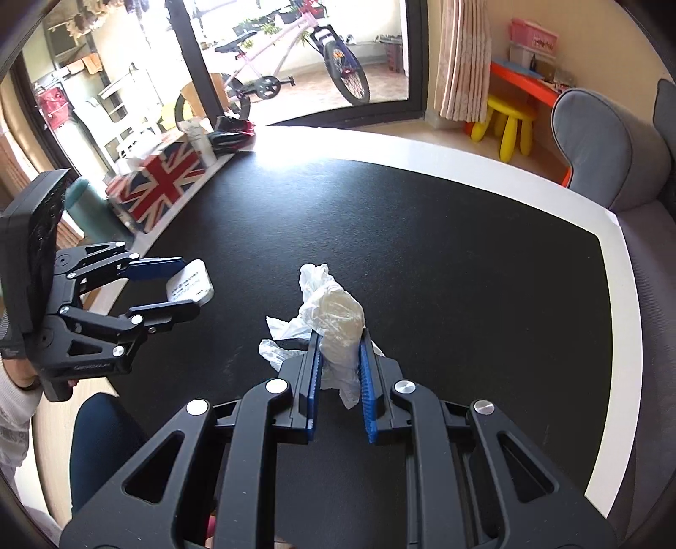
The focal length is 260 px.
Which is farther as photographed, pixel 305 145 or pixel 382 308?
pixel 305 145

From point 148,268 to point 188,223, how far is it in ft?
0.656

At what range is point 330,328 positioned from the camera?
10.9cm

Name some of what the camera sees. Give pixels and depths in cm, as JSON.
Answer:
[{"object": "black table", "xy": [422, 232], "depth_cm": 27.5}, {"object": "crumpled white tissue wad", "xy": [333, 304], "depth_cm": 11.3}]

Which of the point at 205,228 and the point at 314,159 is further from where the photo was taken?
the point at 314,159

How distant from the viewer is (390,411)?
7.2 cm

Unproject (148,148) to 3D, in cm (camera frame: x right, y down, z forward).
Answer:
(-33.6, -22.4, 33.0)

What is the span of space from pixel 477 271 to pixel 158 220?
1.572 feet

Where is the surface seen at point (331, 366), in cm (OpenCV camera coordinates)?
(-0.3, 4.2, 11.2)

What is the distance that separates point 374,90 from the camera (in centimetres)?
158.1

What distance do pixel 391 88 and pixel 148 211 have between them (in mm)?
1942

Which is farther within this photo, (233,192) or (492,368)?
(233,192)

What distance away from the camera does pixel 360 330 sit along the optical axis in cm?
10.9

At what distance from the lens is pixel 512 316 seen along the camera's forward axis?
20.8 centimetres

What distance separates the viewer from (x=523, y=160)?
986 millimetres

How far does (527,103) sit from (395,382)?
1583 millimetres

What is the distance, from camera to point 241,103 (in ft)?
4.019

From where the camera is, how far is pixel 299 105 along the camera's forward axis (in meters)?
1.296
